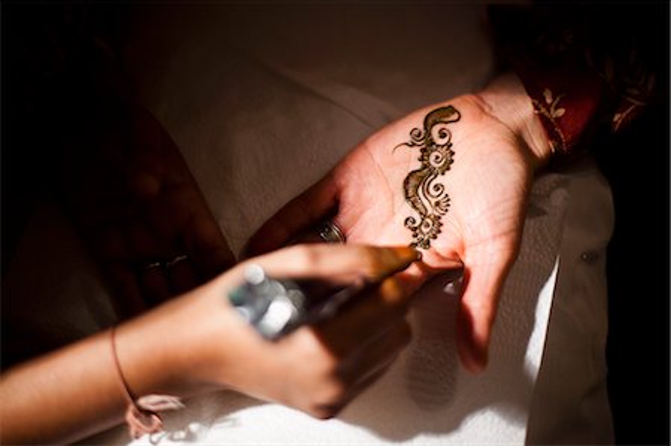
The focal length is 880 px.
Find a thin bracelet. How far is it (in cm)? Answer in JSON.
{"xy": [143, 404], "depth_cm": 43.0}
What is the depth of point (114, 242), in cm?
48.5
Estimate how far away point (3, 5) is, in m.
0.483
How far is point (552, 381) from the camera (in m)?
0.516
